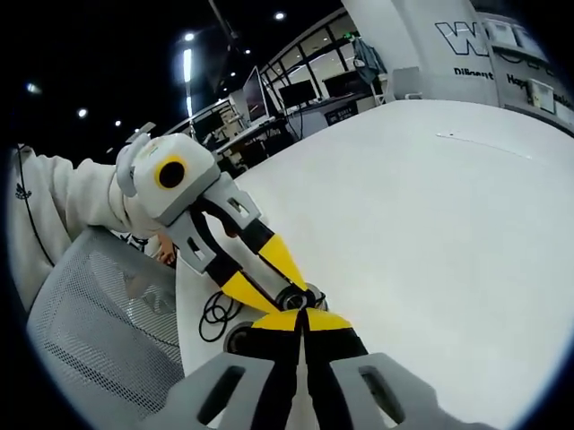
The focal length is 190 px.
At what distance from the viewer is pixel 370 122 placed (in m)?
0.540

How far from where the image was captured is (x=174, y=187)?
0.132 metres

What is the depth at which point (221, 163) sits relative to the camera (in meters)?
3.428

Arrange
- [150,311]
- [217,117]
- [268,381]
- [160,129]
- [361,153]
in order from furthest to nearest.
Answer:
[160,129], [217,117], [361,153], [150,311], [268,381]

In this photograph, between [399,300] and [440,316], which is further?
[399,300]

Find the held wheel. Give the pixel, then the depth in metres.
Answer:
[300, 294], 0.138 metres

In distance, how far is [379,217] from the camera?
0.197 m

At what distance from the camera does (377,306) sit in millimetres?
123

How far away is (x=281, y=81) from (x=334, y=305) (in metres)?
5.134

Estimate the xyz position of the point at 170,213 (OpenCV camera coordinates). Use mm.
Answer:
(-111, -6, 144)

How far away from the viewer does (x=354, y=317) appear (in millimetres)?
125

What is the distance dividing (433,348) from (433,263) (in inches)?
2.85

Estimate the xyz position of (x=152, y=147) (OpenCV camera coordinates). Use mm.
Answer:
(-118, -60, 116)

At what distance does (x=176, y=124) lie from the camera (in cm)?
427.1

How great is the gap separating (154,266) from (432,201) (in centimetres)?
43.1

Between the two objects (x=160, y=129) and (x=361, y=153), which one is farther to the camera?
(x=160, y=129)

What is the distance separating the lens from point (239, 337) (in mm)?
124

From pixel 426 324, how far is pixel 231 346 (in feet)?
0.481
